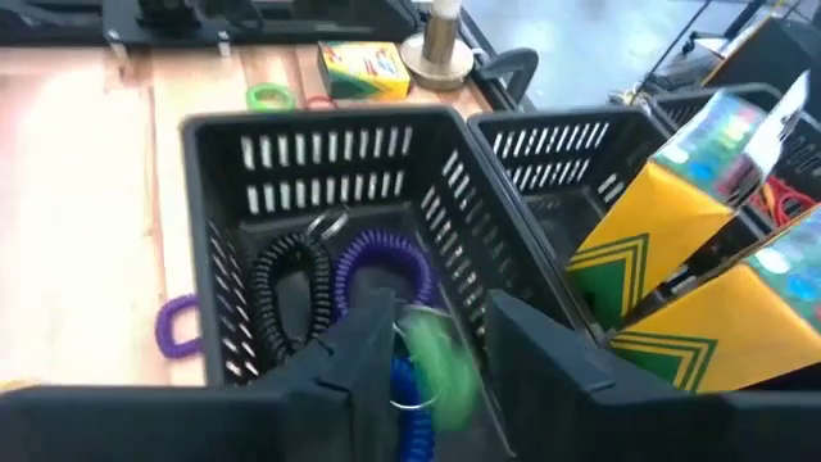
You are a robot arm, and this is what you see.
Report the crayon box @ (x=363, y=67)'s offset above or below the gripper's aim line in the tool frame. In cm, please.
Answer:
Up 6.6 cm
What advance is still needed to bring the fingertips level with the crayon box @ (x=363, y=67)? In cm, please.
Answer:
Around 42.8 cm
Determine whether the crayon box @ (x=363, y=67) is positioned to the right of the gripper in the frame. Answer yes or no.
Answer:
No
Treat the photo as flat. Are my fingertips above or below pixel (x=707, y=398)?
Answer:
Above
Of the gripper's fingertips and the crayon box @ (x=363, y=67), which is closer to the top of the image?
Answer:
The crayon box @ (x=363, y=67)
